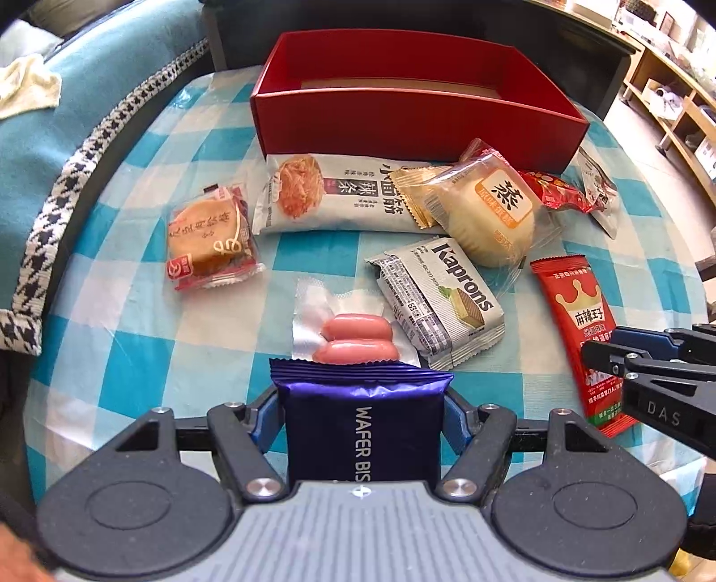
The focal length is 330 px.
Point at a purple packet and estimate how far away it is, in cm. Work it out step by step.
Location: (356, 421)
Opposite edges: (285, 422), (442, 425)
Apparent size = sqrt((442 - 285)^2 + (425 - 422)^2) = 157 px
Physical size: about 6.1 cm
Distance = focal length * physical size / apparent size = 330 * 6.1 / 157 = 12.8 cm
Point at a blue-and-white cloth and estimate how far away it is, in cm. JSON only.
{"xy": [128, 344], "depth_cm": 18.3}
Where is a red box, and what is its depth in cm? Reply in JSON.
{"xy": [424, 93], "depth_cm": 19.7}
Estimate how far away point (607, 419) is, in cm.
16.4
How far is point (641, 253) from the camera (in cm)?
22.9
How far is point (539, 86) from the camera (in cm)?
25.4
